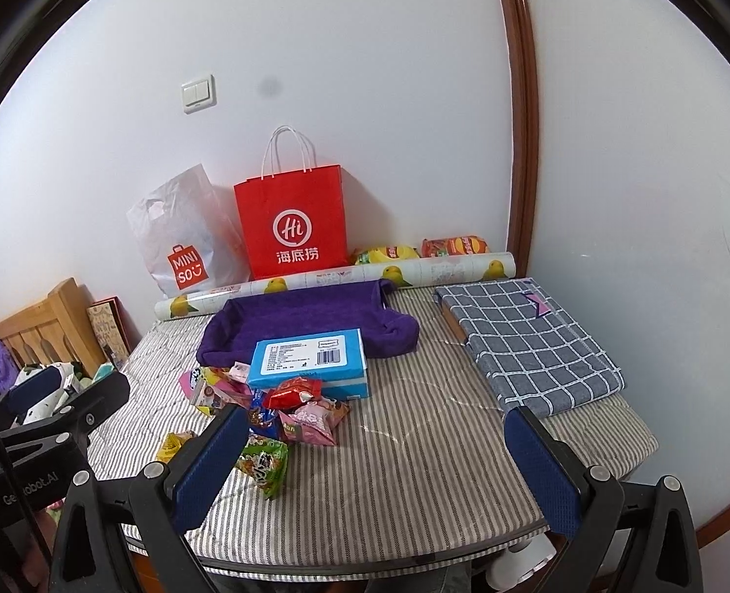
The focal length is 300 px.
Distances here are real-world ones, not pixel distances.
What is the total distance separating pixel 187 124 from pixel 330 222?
18.21 inches

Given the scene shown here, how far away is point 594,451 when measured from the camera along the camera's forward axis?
0.841 feet

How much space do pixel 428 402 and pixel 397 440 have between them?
73 mm

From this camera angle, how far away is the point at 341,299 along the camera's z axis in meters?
0.625

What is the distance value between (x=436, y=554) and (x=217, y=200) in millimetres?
752

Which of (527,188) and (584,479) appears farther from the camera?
(527,188)

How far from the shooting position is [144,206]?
51.9cm

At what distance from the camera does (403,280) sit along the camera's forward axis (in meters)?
0.645

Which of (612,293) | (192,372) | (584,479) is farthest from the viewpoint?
(612,293)

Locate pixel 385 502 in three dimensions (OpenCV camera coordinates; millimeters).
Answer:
(19, 209, 256)

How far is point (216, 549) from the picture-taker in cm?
20.0

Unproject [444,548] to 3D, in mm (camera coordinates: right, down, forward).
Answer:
(73, 235, 202)

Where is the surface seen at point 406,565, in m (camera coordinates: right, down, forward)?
(0.039, 0.269, 0.212)

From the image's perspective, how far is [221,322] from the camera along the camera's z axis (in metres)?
0.538

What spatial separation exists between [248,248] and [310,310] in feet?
0.690

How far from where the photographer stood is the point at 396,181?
2.326ft

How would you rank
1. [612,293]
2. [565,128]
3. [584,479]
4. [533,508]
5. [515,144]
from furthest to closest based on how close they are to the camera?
[515,144] > [565,128] > [612,293] > [533,508] > [584,479]

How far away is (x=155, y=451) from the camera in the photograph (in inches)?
12.12

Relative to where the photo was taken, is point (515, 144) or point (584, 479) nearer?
point (584, 479)

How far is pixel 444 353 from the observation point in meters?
0.463

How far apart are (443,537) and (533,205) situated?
30.61 inches

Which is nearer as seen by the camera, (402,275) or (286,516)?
(286,516)

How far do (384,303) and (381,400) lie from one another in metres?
0.229
